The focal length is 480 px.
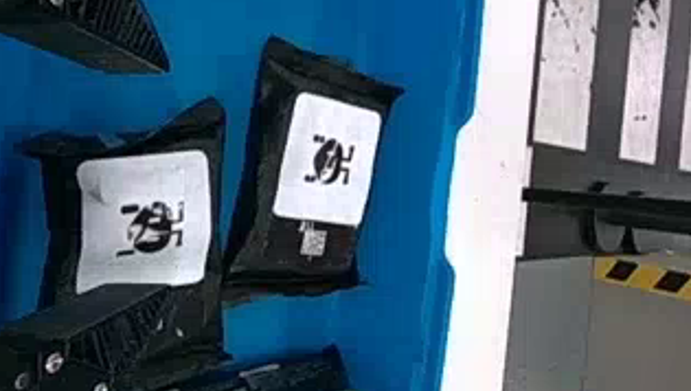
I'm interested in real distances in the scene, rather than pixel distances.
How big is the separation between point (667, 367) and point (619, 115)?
1.084 metres

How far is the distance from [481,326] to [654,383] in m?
1.989

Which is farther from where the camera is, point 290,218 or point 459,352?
point 459,352

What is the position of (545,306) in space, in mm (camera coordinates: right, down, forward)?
(794, 440, 1933)

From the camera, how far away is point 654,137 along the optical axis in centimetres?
246.2

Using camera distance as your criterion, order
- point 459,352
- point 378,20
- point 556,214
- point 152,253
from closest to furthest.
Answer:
point 152,253
point 378,20
point 459,352
point 556,214

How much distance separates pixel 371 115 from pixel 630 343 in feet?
7.234

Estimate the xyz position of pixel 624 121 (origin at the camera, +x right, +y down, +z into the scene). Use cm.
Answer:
(129.6, -34.5, 223.1)

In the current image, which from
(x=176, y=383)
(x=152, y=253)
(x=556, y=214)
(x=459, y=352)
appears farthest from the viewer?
(x=556, y=214)

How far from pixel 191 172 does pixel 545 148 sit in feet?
6.047

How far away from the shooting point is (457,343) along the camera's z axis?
404 millimetres

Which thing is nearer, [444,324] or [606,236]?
[444,324]

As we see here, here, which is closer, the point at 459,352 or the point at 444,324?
the point at 444,324

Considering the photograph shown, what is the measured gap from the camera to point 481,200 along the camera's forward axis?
40.7 cm

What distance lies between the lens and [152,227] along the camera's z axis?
201 millimetres

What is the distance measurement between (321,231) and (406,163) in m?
0.065

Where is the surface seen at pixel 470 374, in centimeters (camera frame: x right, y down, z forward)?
(10.7, 15.4, 41.9)

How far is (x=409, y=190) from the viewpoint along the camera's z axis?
0.922ft

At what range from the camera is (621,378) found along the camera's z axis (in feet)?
6.704

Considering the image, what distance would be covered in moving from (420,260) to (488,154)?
16.8 cm

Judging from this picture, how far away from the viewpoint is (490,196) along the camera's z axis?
41.4 centimetres

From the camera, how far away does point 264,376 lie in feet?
0.900

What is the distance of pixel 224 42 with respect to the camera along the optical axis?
26.0 centimetres
